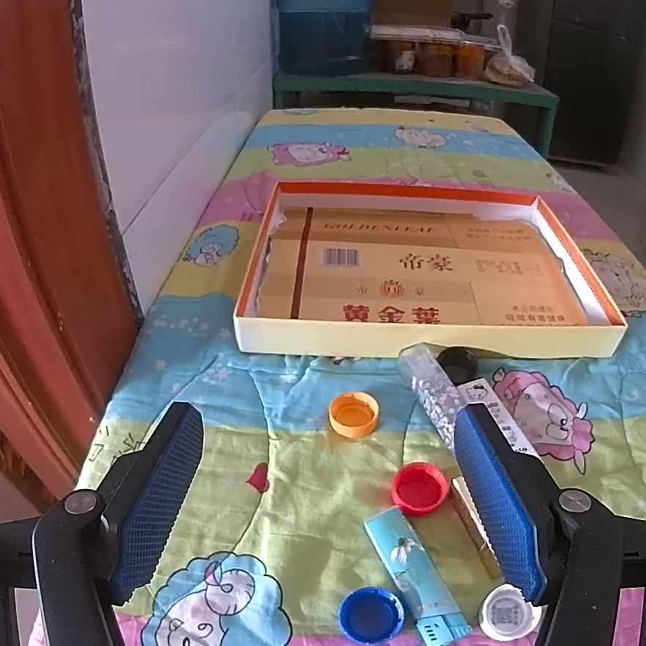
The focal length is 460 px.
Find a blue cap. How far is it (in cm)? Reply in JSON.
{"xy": [371, 614], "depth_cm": 18.0}
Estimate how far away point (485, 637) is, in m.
0.17
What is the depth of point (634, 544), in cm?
6.3
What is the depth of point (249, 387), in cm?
30.3
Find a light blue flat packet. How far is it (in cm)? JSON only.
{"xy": [414, 577], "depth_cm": 19.1}
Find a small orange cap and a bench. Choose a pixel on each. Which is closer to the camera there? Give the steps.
Small orange cap: at (354, 415), depth ≈ 28.2 cm
Bench: at (399, 139), depth ≈ 72.4 cm
Comparison: 28.2 < 72.4
Answer: small orange cap
